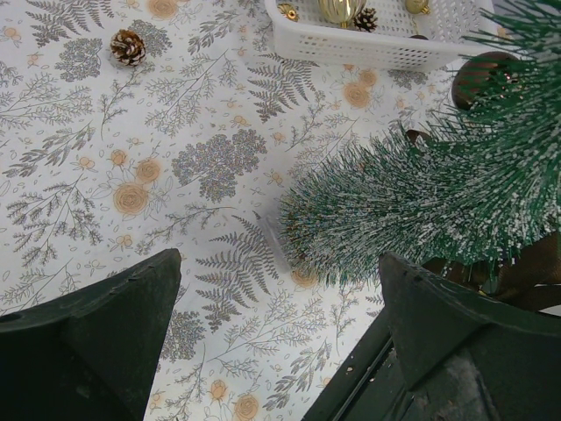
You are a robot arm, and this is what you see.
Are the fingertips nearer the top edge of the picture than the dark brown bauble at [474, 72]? No.
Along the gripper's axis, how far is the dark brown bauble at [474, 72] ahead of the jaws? 9.8 centimetres.
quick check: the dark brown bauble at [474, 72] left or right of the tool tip Right.
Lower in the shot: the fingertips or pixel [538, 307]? Pixel [538, 307].
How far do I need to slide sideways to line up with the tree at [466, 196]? 9.5 centimetres right.
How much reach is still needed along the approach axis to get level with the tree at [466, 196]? 3.6 centimetres.
